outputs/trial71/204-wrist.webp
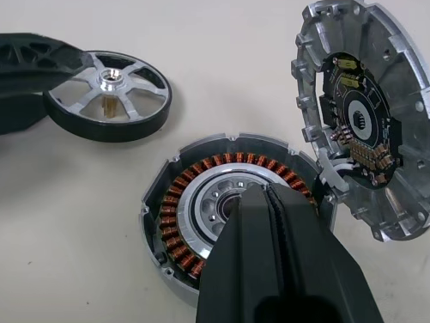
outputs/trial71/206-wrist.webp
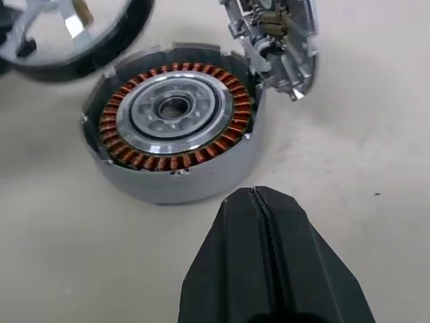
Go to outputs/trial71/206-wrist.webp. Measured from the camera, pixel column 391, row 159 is 7 in away.
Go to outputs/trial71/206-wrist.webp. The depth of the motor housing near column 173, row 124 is 7 in.
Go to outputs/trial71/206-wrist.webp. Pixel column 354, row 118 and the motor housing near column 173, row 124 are 4 in apart.
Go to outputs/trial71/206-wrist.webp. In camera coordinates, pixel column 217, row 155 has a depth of 7 in.
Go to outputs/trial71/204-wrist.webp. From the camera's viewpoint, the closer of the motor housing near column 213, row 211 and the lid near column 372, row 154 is the lid.
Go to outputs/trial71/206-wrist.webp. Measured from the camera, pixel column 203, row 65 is 9 in away.
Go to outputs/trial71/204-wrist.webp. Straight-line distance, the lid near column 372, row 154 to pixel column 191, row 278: 4 in.
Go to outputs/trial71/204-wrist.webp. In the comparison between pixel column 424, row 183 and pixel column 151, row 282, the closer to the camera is pixel column 424, row 183.
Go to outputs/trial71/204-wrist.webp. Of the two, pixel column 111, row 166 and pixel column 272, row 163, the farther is pixel column 111, row 166.
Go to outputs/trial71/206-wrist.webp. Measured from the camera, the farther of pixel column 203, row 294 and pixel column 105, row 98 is pixel column 105, row 98.
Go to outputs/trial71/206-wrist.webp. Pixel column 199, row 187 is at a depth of 7 in.
